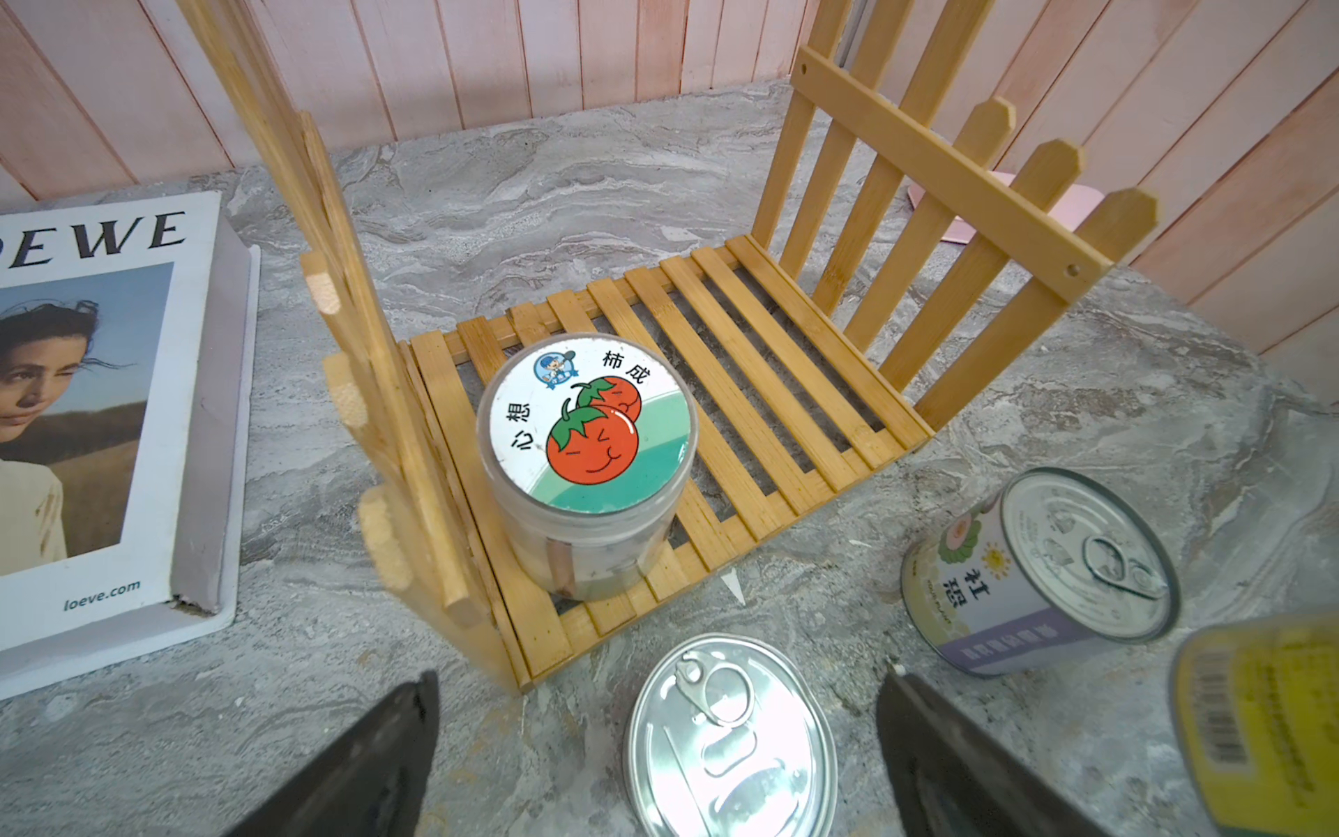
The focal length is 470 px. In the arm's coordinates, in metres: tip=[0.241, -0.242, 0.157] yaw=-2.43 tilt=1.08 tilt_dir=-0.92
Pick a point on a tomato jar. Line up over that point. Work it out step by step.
Tomato jar: at (588, 411)
Where the gripper would land: (632, 729)
Offset right in the image ≈ -0.022 m
Offset up in the image ≈ 0.092 m
Image right, in the arm's axes = (cos(yaw), sin(yaw)) = (cos(-2.43), sin(-2.43)) = (-0.757, -0.653)
Image up, in the arm's axes = (-sin(yaw), cos(yaw)) = (0.653, -0.757)
Move = offset right * image right + offset up * image up = -0.022 * (-0.757, -0.653) + 0.092 * (0.653, -0.757) = (0.077, -0.055) m
Goal = tip + move = (0.241, -0.242) + (0.077, -0.055) = (0.318, -0.297) m
Distance to move = sqrt(0.077^2 + (-0.055)^2) = 0.095 m
Lined up before moving (within 0.02 m)? 0.095 >= 0.02, so no
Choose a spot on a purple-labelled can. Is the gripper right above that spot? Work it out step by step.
Purple-labelled can: at (1043, 579)
Where the gripper would land: (632, 729)
Offset right in the image ≈ 0.168 m
Offset up in the image ≈ 0.048 m
Image right, in the arm's axes = (cos(yaw), sin(yaw)) = (cos(-2.43), sin(-2.43)) = (-0.757, -0.653)
Image up, in the arm's axes = (-sin(yaw), cos(yaw)) = (0.653, -0.757)
Move = offset right * image right + offset up * image up = 0.168 * (-0.757, -0.653) + 0.048 * (0.653, -0.757) = (-0.096, -0.146) m
Goal = tip + move = (0.241, -0.242) + (-0.096, -0.146) = (0.145, -0.388) m
Distance to move = sqrt((-0.096)^2 + (-0.146)^2) = 0.175 m
Lined up (within 0.02 m)? 0.175 >= 0.02, so no
